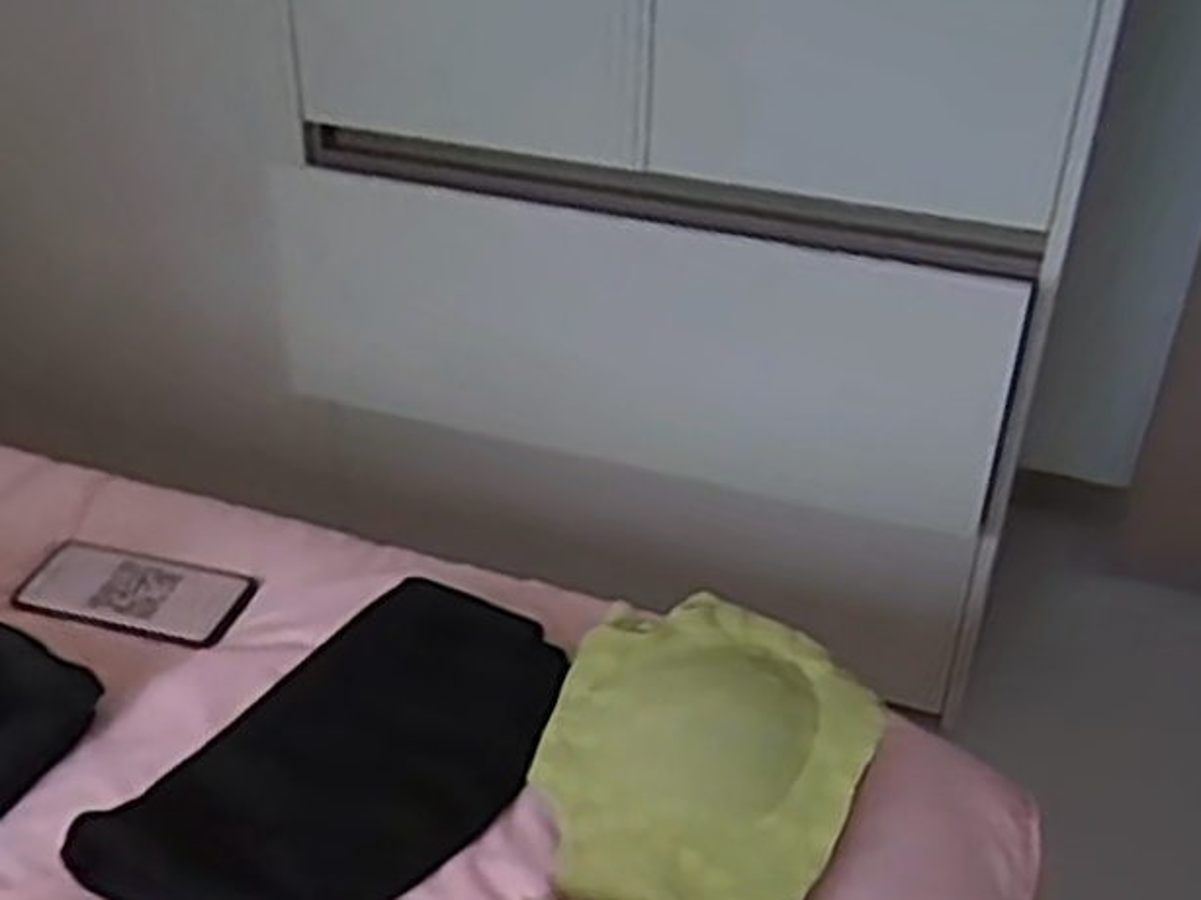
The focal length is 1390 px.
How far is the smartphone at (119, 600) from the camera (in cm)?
100.5
